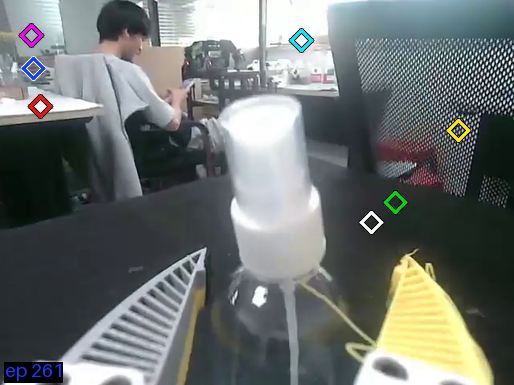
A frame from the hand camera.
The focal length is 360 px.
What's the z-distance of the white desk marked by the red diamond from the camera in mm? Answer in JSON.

{"answer_mm": 1060}

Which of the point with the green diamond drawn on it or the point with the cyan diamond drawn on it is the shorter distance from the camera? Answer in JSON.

{"answer": "point with the green diamond drawn on it"}

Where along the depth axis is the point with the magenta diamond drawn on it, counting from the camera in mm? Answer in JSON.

{"answer_mm": 2275}

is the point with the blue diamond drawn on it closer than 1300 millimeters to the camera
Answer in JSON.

{"answer": false}

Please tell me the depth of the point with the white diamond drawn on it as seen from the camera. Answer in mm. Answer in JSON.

{"answer_mm": 358}

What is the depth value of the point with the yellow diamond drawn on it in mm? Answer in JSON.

{"answer_mm": 413}

